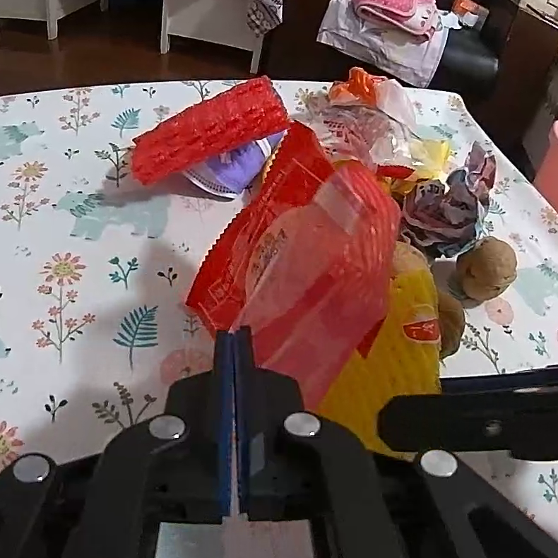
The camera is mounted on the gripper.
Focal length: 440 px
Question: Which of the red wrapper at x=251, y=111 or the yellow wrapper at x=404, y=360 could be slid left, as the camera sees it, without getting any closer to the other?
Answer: The red wrapper.

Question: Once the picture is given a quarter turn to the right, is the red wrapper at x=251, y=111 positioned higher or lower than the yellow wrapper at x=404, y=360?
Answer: Higher.

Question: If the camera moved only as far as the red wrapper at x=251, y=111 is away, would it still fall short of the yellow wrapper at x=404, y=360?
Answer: No.

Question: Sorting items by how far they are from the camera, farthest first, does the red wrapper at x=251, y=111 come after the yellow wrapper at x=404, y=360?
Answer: No.

